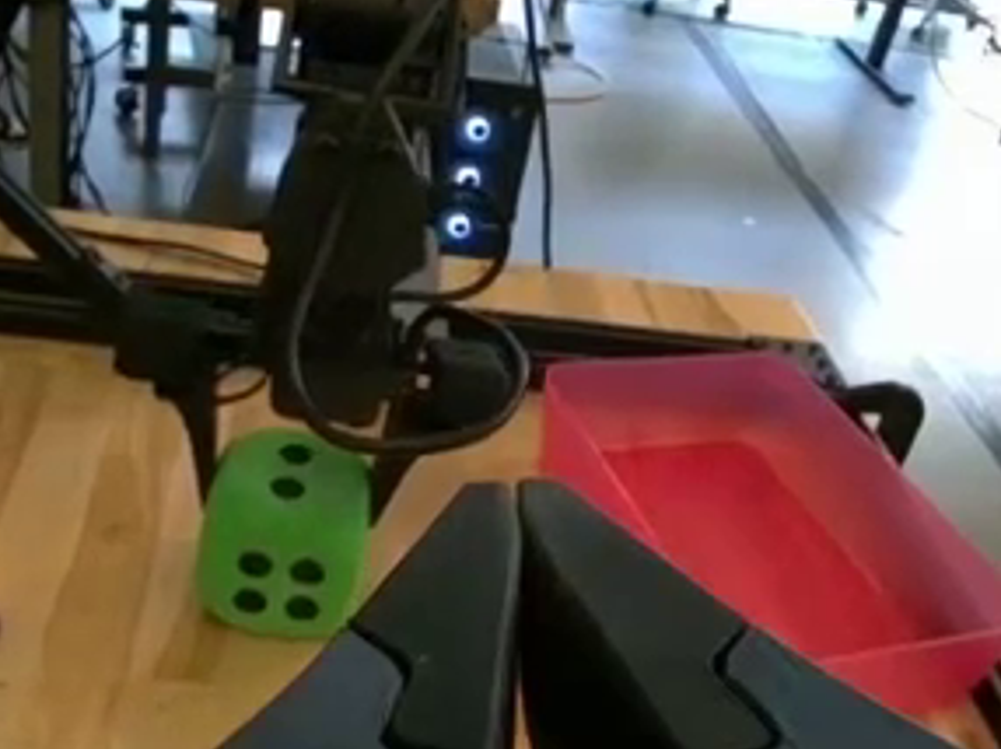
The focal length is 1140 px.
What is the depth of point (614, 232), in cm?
303.3
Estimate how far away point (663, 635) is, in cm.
7.3
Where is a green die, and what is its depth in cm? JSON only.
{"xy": [288, 495], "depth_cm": 56.2}
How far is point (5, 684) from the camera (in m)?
0.530
